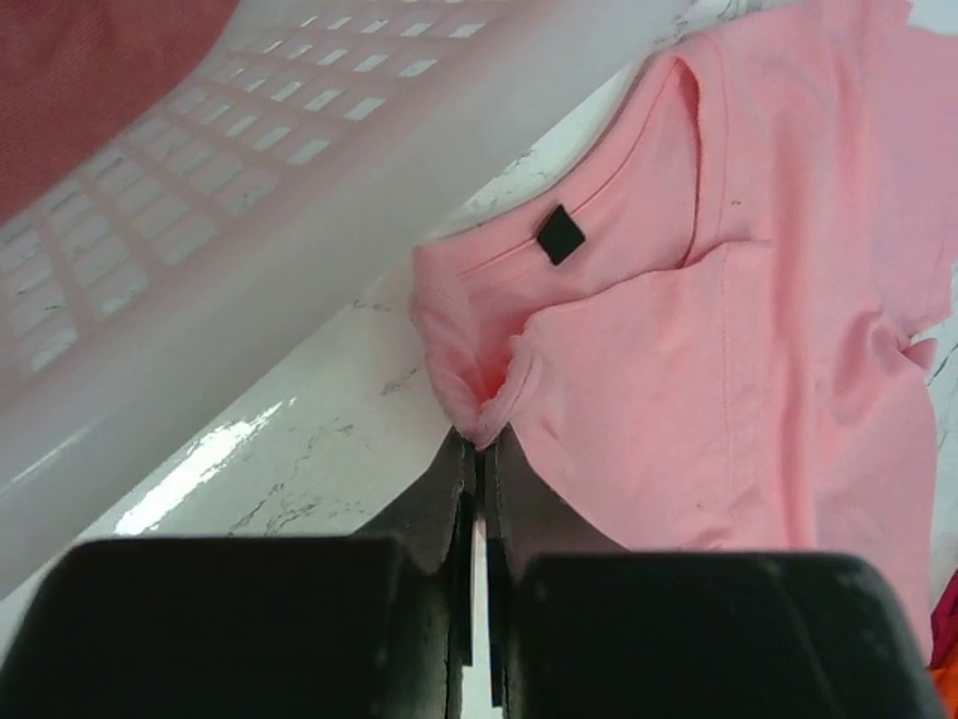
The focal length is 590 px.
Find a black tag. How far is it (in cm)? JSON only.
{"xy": [560, 235], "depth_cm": 21.6}
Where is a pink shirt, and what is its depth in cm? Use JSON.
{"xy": [710, 378], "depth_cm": 28.1}
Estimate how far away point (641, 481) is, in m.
0.276
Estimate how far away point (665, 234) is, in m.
0.245
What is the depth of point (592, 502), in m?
0.262
